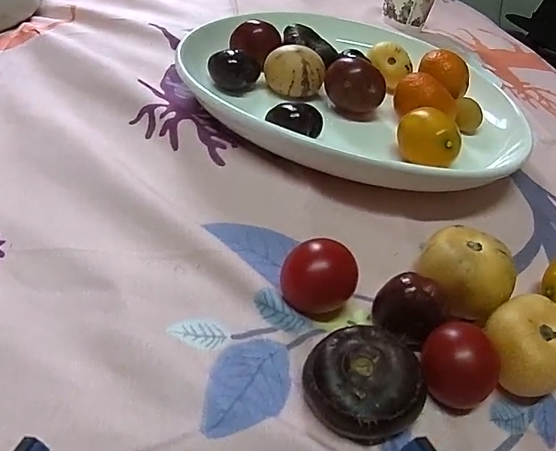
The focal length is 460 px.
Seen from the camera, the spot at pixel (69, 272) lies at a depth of 0.186 meters.
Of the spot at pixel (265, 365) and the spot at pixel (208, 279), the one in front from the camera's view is the spot at pixel (265, 365).
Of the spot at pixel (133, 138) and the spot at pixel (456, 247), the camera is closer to the spot at pixel (456, 247).
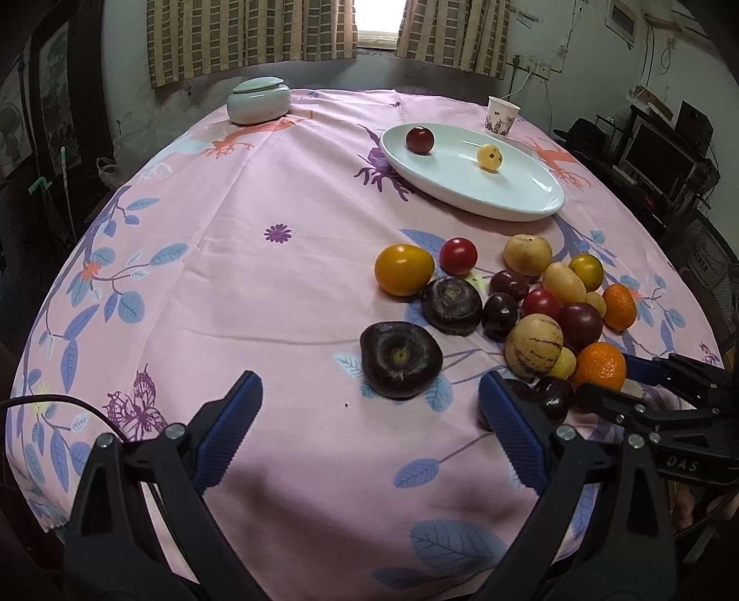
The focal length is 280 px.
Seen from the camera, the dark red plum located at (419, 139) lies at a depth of 0.345 meters.
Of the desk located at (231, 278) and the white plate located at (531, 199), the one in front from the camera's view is the desk.
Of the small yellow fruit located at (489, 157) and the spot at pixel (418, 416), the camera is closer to the spot at pixel (418, 416).
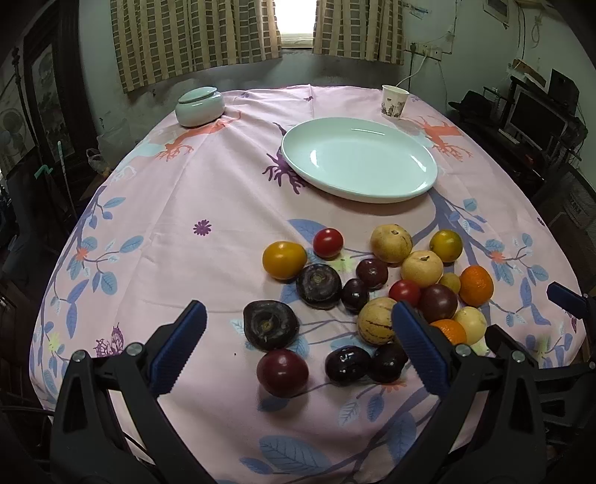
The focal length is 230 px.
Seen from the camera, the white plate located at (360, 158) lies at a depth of 0.361 meters.
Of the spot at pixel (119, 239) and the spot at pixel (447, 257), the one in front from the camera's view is the spot at pixel (447, 257).
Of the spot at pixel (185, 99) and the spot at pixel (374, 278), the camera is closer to the spot at pixel (374, 278).
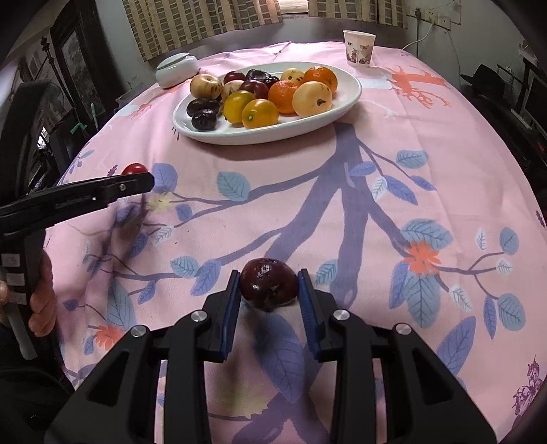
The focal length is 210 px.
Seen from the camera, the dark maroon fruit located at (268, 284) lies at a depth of 0.106 meters.
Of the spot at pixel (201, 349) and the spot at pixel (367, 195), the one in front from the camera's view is the spot at pixel (201, 349).
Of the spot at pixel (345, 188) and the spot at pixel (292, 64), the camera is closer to the spot at pixel (345, 188).
